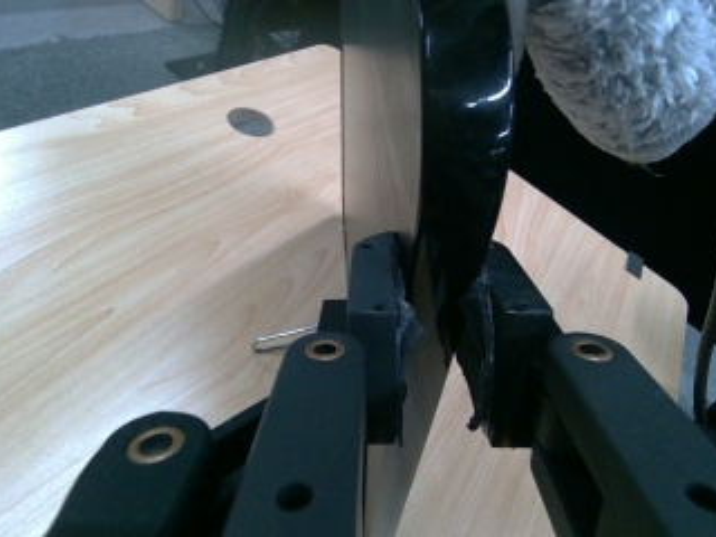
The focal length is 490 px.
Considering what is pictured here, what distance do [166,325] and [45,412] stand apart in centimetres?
8.5

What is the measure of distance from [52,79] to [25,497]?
152.5 centimetres

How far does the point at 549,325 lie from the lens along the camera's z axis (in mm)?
78

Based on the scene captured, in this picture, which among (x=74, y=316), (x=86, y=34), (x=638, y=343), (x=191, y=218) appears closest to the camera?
(x=74, y=316)

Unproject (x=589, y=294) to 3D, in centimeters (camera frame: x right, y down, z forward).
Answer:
(25.5, 2.8, 52.4)

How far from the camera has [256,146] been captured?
0.49 meters

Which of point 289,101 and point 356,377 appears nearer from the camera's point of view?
point 356,377

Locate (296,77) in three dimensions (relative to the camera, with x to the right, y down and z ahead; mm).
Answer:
(-76, -238, 607)

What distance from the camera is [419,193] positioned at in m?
0.08

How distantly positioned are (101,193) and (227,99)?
0.20 metres

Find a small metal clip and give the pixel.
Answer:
(283, 336)

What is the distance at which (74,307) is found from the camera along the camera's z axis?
12.67 inches

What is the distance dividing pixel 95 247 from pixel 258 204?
0.450 feet

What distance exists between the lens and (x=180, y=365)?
32.1 cm

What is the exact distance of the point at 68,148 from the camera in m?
0.41

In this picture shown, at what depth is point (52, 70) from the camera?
1449mm

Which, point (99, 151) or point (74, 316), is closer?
point (74, 316)

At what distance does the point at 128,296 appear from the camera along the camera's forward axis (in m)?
0.34
